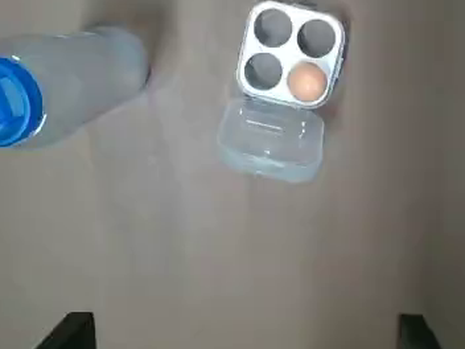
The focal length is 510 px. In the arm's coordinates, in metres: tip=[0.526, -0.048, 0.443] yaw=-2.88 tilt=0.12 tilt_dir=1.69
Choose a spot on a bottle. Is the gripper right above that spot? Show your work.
Bottle: pixel (29, 89)
Going straight down, the gripper lands at: (282, 107)
Offset right in the picture ≈ -0.172 m
Offset up in the picture ≈ 0.046 m
Picture right, in the arm's axes = (cos(yaw), sin(yaw)) = (cos(-2.88), sin(-2.88)) = (-0.966, -0.259)
Picture up, in the arm's axes = (-sin(yaw), cos(yaw)) = (0.259, -0.966)
Move = offset right · picture right + offset up · picture up = -0.172 · (-0.966, -0.259) + 0.046 · (0.259, -0.966) = (0.178, 0.000) m
Goal = tip + move = (0.526, -0.048) + (0.178, 0.000) = (0.704, -0.048) m
Distance to move = √(0.178² + 0.000²) = 0.178 m
Lined up (within 0.02 m)? 0.178 ≥ 0.02, so no
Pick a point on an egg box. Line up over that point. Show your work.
Egg box: pixel (288, 36)
Going straight down, the gripper lands at: (282, 107)
Offset right in the picture ≈ 0.007 m
Offset up in the picture ≈ 0.077 m
Picture right, in the arm's axes = (cos(yaw), sin(yaw)) = (cos(-2.88), sin(-2.88)) = (-0.966, -0.259)
Picture up, in the arm's axes = (-sin(yaw), cos(yaw)) = (0.259, -0.966)
Move = offset right · picture right + offset up · picture up = 0.007 · (-0.966, -0.259) + 0.077 · (0.259, -0.966) = (0.013, -0.076) m
Goal = tip + move = (0.526, -0.048) + (0.013, -0.076) = (0.539, -0.124) m
Distance to move = √(0.013² + (-0.076)²) = 0.077 m
Lined up before the move (within 0.02 m)? 0.077 ≥ 0.02, so no
